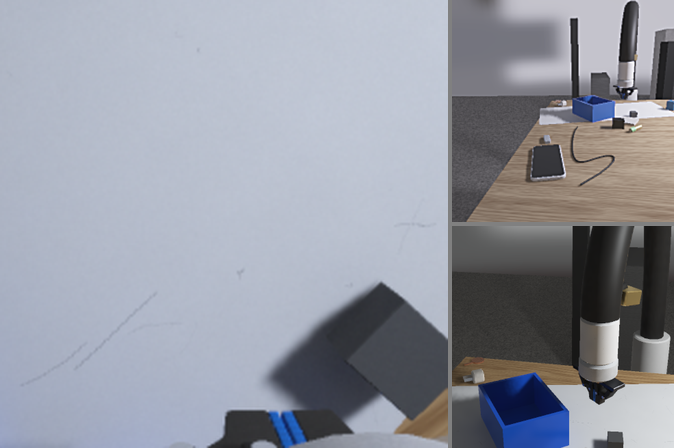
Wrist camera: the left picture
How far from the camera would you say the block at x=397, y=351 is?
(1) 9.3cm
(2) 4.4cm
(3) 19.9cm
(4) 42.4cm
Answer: 3
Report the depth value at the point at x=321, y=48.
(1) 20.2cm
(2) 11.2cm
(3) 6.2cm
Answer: 1
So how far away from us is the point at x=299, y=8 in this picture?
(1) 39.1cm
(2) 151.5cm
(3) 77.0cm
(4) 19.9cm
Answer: 4
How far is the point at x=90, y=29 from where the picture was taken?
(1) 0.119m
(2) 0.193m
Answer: 2
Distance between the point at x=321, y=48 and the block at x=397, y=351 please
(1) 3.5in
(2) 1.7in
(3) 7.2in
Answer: 1
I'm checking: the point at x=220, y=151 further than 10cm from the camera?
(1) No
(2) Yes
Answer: 2
